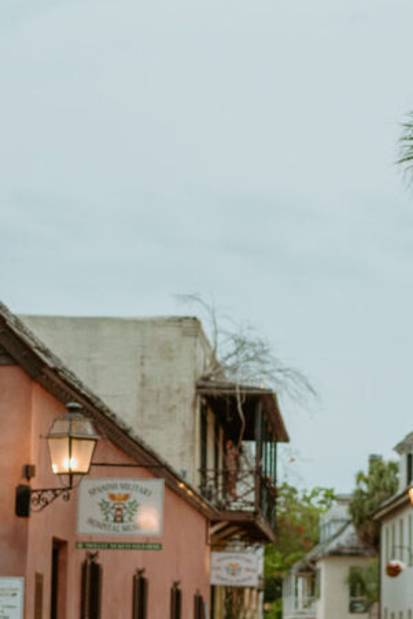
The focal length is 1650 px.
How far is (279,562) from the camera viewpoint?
7489 cm

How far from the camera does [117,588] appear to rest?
21.2 m

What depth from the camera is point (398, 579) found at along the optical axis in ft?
205

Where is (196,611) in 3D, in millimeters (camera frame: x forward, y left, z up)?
(31430, 188, -5766)

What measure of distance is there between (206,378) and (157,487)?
18.6 metres

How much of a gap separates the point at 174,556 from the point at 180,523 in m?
0.70

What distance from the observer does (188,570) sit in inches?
1153

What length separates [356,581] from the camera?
246ft

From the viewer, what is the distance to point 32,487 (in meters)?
15.5

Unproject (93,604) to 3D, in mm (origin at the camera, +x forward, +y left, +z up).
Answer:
(19093, 1302, -3411)

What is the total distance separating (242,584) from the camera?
1325 inches

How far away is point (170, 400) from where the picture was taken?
34.3 metres

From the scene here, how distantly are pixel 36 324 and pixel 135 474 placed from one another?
483 inches

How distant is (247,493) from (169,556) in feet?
31.5

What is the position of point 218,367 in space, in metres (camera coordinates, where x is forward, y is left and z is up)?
(36.06, -0.27, -1.26)

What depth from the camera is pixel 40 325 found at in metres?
34.9

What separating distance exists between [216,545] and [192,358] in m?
7.21

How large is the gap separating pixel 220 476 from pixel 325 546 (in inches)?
1628
